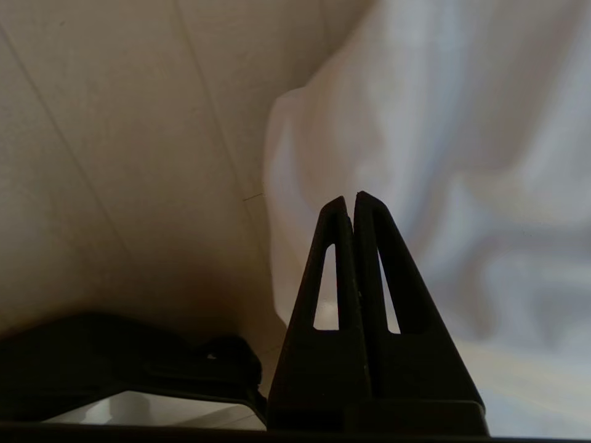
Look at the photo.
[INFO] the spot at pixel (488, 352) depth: 152 mm.
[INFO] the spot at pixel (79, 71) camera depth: 529 mm.
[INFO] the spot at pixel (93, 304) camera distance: 677 mm.
